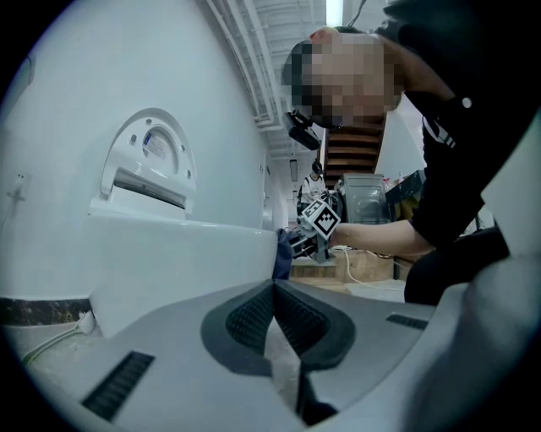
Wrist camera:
Report the depth value at the spot at column 189, row 211. (in inches)
20.4
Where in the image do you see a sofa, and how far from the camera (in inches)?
Not in the image
For the spot at column 195, row 228 and the spot at column 196, row 131, which is farther from the camera?
spot at column 196, row 131
